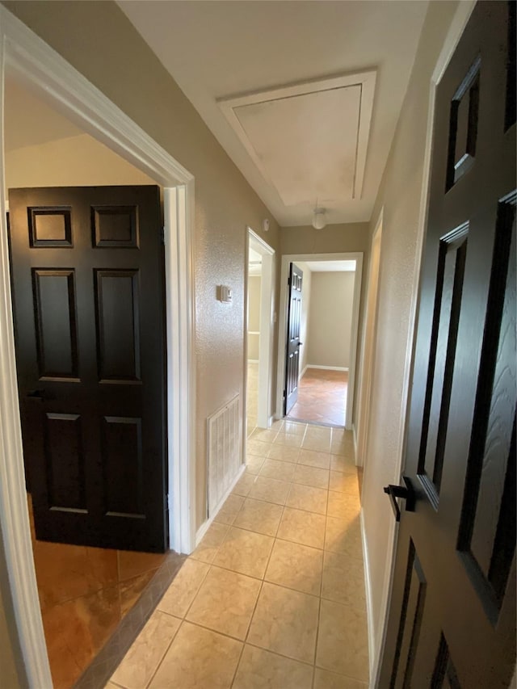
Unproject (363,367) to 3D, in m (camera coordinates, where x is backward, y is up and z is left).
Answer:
(-2.56, -0.22, -0.99)

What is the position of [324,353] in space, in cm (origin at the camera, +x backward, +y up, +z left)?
(-687, -22, -165)

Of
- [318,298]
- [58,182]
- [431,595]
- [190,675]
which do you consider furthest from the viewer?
[318,298]

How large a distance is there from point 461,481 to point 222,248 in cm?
174

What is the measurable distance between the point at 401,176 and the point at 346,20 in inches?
23.6

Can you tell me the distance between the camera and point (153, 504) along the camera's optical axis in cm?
160

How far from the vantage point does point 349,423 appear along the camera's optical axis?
3441 mm

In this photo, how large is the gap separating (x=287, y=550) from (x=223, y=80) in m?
2.55

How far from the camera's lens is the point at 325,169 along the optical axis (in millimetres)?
1928

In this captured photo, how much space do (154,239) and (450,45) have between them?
49.4 inches

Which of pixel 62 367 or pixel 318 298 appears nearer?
pixel 62 367

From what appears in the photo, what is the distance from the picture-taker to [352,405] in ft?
11.1

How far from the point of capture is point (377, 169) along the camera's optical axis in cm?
195

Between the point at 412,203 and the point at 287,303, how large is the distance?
2.46 metres

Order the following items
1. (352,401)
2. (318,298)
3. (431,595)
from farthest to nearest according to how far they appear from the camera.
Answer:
1. (318,298)
2. (352,401)
3. (431,595)

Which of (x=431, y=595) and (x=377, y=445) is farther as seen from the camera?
(x=377, y=445)

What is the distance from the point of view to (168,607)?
136cm

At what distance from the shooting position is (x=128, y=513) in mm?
1636

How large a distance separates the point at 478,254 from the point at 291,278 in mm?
3125

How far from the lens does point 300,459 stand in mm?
2738

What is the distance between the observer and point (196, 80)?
1.26 m

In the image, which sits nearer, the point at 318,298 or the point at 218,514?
the point at 218,514

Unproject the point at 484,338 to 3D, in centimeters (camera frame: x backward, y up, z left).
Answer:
(-44, 1, -37)
